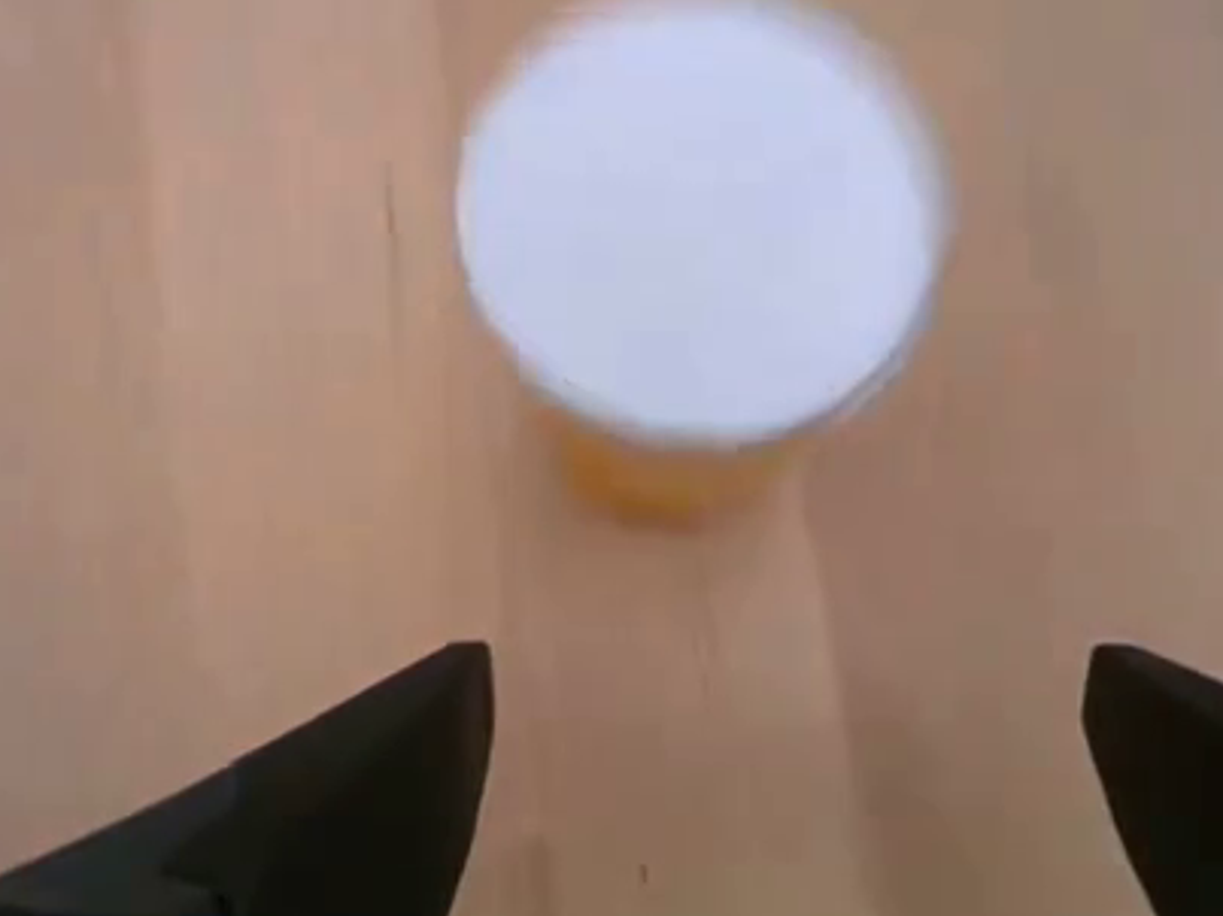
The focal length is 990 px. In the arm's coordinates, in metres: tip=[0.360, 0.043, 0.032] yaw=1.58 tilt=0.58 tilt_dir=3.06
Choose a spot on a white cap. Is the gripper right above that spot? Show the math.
White cap: at (702, 177)
Spot straight below the gripper: (766, 720)
Gap right in the image ≈ -0.013 m
Gap up in the image ≈ 0.049 m
Image right, in the arm's axes = (cos(yaw), sin(yaw)) = (cos(1.58), sin(1.58)) = (-0.009, 1.000)
Image up, in the arm's axes = (-sin(yaw), cos(yaw)) = (-1.000, -0.009)
Move = gap right × image right + gap up × image up = -0.013 × (-0.009, 1.000) + 0.049 × (-1.000, -0.009) = (-0.049, -0.013) m
New position = tip + move = (0.360, 0.043) + (-0.049, -0.013) = (0.311, 0.030) m
Distance to move = √((-0.049)² + (-0.013)²) = 0.051 m
Lined up (within 0.02 m)? 0.051 ≥ 0.02, so no
